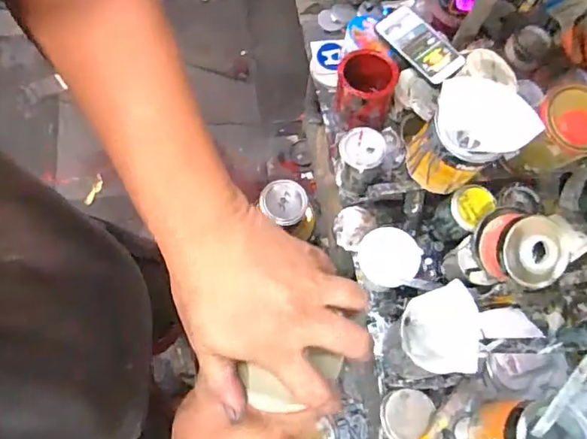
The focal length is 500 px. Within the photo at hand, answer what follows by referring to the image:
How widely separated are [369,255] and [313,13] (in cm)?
54.5

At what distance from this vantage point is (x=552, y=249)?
0.695 meters

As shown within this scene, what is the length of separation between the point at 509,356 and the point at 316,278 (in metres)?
0.583

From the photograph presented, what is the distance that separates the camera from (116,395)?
0.326 m

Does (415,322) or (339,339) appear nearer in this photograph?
(339,339)

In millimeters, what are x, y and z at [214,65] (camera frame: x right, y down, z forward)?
(-267, -524, 1691)

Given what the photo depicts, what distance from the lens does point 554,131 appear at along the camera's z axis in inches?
28.03

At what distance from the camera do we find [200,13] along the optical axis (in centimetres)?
178.6

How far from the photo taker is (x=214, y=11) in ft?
5.895

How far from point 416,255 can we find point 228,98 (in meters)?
1.084

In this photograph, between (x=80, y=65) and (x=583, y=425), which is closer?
(x=80, y=65)

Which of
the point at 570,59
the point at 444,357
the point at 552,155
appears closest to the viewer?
the point at 444,357

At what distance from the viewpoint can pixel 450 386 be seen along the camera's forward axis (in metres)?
0.785

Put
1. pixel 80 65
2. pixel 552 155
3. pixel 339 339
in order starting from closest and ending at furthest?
pixel 80 65 → pixel 339 339 → pixel 552 155

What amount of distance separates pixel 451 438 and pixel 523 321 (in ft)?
0.727

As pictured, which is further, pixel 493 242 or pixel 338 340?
pixel 493 242

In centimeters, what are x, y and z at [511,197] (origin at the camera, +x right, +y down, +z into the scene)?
(34.6, -3.5, 79.2)

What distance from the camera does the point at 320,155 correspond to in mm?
1241

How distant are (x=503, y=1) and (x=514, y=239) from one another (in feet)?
2.007

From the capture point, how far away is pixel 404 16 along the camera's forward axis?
2.969ft

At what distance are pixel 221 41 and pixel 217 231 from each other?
1.570m

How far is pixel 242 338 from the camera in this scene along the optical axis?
31.5 cm

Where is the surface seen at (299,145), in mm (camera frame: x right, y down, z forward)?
(20, -237, 1597)
